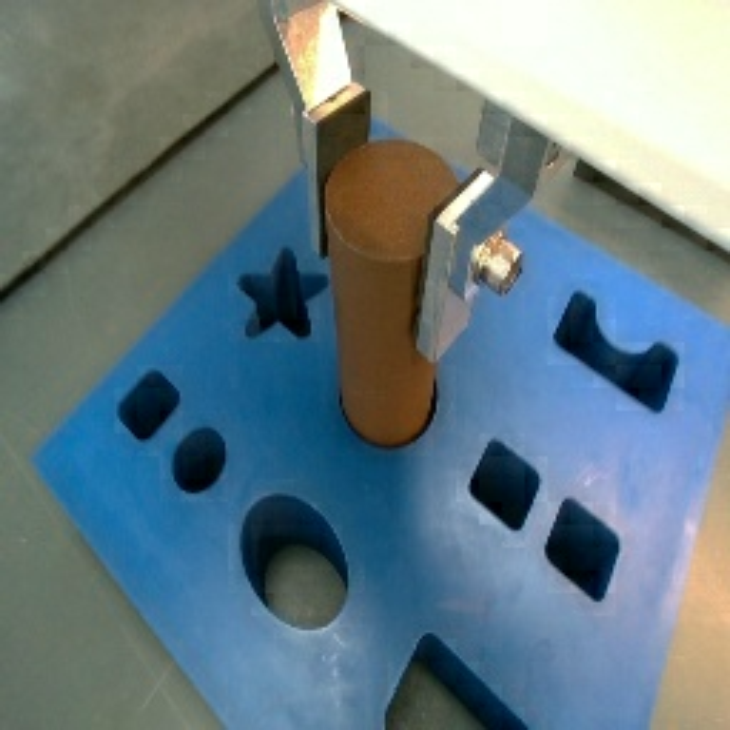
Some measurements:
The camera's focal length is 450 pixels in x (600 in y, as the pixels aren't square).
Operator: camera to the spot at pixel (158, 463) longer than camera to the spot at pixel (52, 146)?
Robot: nope
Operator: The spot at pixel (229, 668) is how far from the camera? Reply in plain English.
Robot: Around 149 mm.
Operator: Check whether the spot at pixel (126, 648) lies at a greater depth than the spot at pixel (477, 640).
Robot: yep
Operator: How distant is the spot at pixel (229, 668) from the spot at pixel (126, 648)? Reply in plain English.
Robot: Looks like 77 mm.
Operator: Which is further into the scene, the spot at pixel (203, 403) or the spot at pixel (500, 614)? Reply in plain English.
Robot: It would be the spot at pixel (203, 403).
